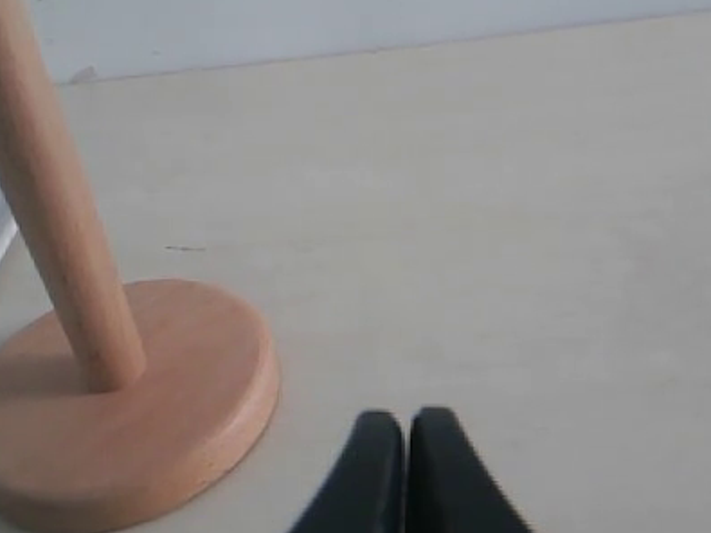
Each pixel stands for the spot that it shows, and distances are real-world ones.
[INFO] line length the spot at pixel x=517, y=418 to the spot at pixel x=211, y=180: 26.5 centimetres
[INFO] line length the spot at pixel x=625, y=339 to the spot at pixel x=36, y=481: 24.1 centimetres
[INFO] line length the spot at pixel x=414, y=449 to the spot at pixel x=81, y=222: 24.0 centimetres
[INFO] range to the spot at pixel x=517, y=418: 35.3 centimetres
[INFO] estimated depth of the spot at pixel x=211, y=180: 54.0 centimetres
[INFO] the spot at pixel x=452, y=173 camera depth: 51.0 centimetres
